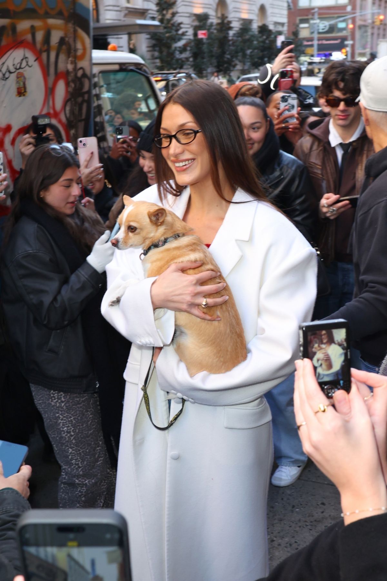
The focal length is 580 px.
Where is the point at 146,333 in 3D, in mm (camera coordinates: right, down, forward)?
(-166, 153, 2064)

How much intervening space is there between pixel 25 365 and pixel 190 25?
3741cm

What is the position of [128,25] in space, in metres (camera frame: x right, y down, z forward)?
(-0.90, -3.70, 8.09)

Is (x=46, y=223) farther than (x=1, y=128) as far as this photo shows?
No

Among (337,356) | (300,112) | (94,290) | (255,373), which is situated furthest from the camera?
(300,112)

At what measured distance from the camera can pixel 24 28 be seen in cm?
408

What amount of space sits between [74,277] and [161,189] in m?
0.82

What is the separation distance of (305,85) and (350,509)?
50.0 ft

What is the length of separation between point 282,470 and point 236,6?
151 ft

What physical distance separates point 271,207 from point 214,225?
25 centimetres

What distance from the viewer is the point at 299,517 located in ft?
11.9

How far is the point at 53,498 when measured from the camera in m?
3.79

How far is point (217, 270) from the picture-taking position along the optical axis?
2.09 metres

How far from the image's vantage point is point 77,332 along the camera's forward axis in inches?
123

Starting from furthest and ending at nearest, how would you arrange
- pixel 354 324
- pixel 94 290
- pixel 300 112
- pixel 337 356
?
pixel 300 112 → pixel 94 290 → pixel 354 324 → pixel 337 356

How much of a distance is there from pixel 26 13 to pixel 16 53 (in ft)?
1.03

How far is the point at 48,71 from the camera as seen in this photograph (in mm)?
4430

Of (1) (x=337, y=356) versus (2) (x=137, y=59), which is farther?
(2) (x=137, y=59)

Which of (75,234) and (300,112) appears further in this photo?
(300,112)

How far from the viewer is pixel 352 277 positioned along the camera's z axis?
395 centimetres

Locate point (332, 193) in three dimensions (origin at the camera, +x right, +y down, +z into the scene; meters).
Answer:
(0.92, -0.64, 3.85)

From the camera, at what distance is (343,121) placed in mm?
3967

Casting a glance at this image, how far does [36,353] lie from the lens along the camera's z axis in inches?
119
